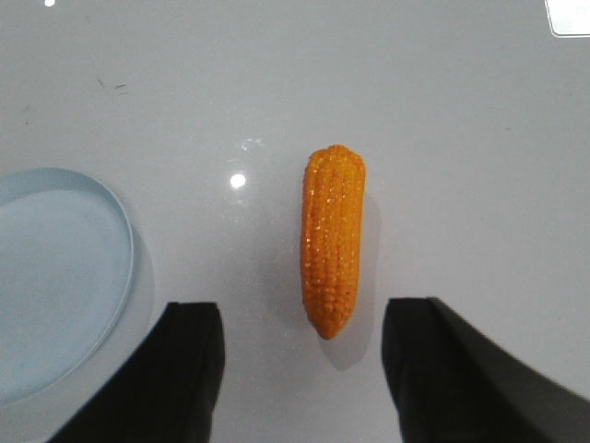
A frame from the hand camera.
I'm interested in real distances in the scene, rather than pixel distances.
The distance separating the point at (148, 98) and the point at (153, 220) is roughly 12.7 cm.
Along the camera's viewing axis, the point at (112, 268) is 35.4 cm out.
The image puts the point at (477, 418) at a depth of 7.7 cm.
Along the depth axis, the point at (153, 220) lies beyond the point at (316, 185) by 4.9 cm.
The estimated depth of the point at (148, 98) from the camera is 42.5 cm.
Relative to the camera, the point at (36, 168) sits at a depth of 37.9 cm.
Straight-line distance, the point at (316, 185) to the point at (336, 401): 14.4 cm.
